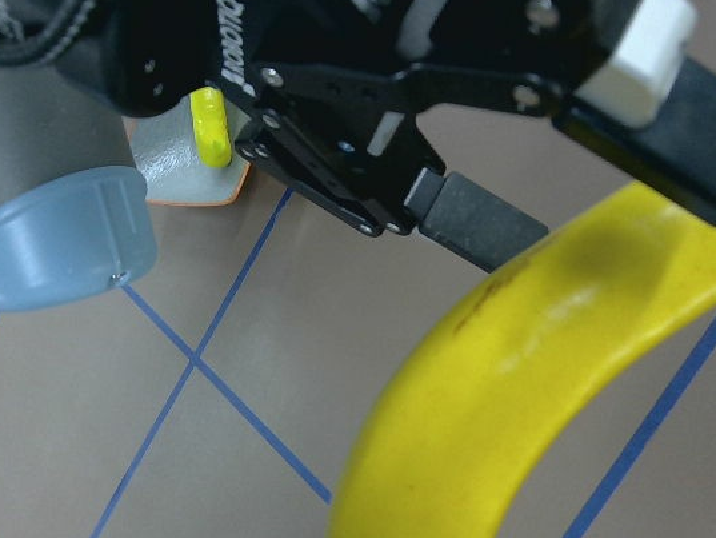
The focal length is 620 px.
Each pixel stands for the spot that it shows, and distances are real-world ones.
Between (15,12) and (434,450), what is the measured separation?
12.6 centimetres

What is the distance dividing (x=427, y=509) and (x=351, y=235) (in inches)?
18.54

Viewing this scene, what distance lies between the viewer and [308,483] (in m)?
0.555

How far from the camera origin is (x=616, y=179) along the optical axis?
467 millimetres

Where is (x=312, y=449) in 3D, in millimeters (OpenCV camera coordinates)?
(-42, 165, 560)

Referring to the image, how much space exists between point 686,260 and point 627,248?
0.012 metres

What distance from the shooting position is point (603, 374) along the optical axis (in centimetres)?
13.2

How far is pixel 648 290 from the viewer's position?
13.5 centimetres

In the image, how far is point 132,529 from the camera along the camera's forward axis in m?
0.665

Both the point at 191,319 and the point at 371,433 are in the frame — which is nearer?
the point at 371,433

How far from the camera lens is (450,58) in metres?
0.109

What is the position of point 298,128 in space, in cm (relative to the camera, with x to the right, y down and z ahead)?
(-1.6, -3.7, 16.5)

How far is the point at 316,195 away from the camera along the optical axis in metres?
0.207

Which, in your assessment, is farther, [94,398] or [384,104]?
[94,398]

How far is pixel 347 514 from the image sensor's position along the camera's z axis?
13.2cm

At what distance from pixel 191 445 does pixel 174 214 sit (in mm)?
274

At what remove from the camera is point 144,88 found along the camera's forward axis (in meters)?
0.145

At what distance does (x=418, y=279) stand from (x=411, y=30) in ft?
1.416

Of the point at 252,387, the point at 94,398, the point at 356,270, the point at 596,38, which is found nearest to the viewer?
the point at 596,38

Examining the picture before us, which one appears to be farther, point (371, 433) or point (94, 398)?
point (94, 398)

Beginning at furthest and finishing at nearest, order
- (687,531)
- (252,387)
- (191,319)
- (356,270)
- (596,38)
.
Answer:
(191,319), (252,387), (356,270), (687,531), (596,38)

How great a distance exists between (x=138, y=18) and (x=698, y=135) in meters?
0.110

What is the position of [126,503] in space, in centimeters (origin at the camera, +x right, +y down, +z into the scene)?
(-26.0, 26.3, 67.8)
